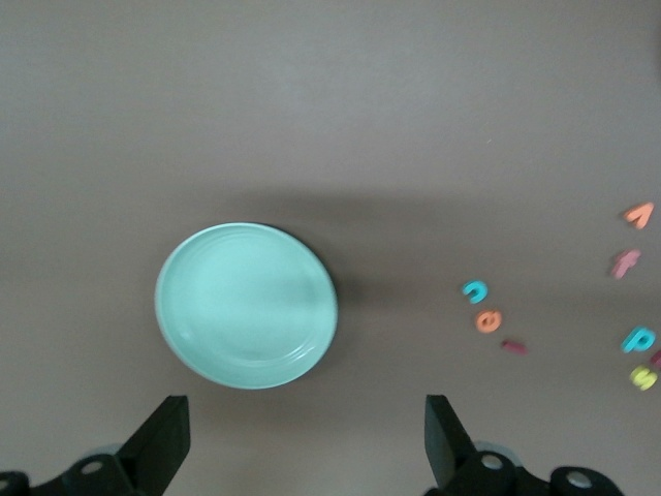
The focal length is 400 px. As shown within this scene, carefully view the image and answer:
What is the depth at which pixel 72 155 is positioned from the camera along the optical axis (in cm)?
41.9

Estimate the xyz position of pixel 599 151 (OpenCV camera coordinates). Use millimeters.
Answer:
(272, -103, 406)

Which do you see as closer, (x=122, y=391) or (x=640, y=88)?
(x=640, y=88)

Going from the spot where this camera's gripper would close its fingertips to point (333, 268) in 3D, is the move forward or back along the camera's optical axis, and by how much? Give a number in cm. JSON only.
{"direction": "forward", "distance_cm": 28.3}

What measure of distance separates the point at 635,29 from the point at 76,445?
0.792 m

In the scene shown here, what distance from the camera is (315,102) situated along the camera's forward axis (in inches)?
15.73

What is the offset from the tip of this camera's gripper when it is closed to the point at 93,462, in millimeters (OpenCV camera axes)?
(-52, -8, -62)

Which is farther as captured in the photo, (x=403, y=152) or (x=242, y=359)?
(x=242, y=359)

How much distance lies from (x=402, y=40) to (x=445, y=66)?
0.160 feet

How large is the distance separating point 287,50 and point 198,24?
8.8 cm

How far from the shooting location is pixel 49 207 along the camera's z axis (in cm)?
43.5

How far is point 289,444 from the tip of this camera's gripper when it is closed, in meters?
0.400

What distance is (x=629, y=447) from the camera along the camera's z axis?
0.504 meters

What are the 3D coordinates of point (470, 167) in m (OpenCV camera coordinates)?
(0.142, -0.088, 0.414)

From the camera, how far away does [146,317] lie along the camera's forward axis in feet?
1.542

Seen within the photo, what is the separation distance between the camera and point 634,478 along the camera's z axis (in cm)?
51.7

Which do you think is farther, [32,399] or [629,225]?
[32,399]

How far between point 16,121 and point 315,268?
0.345m

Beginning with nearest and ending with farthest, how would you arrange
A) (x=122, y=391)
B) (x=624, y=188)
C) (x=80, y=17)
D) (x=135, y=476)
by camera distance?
(x=135, y=476) → (x=80, y=17) → (x=624, y=188) → (x=122, y=391)

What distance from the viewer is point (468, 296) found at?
0.453 meters

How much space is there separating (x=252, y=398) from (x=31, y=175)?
0.353 m

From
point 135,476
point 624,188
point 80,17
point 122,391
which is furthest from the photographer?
point 122,391

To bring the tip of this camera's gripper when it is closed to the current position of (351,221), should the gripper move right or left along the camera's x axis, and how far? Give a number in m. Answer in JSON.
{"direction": "right", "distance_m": 0.030}

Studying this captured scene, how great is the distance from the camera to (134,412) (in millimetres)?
507

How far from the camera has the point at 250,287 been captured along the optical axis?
45.1 cm

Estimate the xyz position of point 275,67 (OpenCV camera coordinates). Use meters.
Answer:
(-0.057, -0.181, 0.391)

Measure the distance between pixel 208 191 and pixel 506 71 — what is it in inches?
12.79
